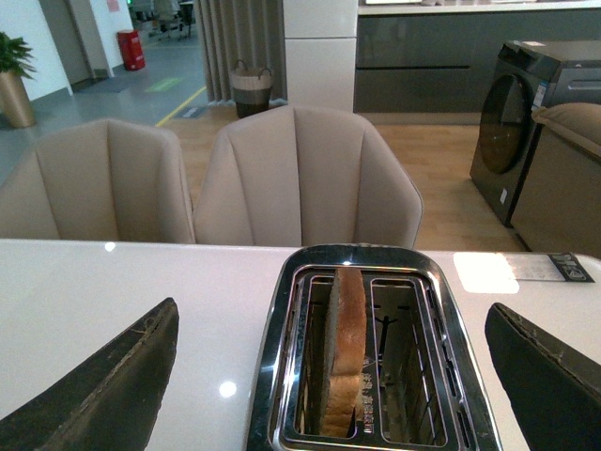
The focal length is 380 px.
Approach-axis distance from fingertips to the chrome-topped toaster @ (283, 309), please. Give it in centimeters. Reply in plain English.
The chrome-topped toaster @ (283, 309) lies ahead of the gripper tips, along the gripper axis, by 16 centimeters.
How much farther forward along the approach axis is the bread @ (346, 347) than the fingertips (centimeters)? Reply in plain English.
Projected onto the approach axis, the distance from the fingertips to the bread @ (346, 347) comes to 8 centimeters.
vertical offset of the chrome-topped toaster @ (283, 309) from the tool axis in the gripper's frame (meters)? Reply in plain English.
The gripper's vertical error to the chrome-topped toaster @ (283, 309), expressed in its own frame, is 0.14 meters down.
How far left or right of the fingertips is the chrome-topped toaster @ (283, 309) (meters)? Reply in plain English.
Relative to the jaws, the side-to-side position of the chrome-topped toaster @ (283, 309) is 0.02 meters left.
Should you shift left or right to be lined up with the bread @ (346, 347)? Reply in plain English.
To reach the bread @ (346, 347), the hand has to go right.
